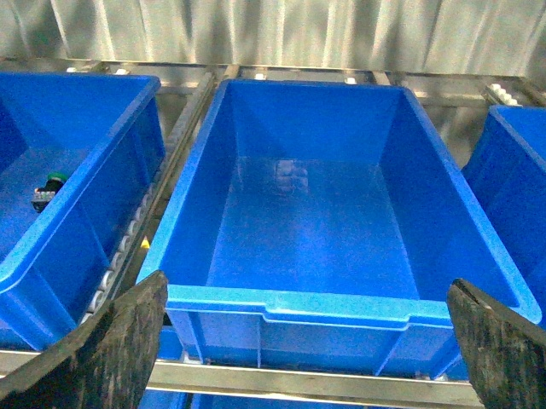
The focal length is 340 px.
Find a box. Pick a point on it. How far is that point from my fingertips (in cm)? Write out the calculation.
Where the fingertips would meet: at (302, 281), depth ≈ 10.2 cm
Box: at (341, 307), depth ≈ 28.9 cm
Forward = object depth - fingertip depth = 28.9 - 10.2 = 18.7 cm
Right of the fingertips ≈ 5.0 cm
Down from the fingertips ≈ 6.2 cm
Total distance = √(forward² + right² + down²) = √(18.7² + 5.0² + 6.2²) = 20.3 cm
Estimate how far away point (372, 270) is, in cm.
53.5
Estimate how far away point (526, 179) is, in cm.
48.7
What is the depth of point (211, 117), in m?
0.58
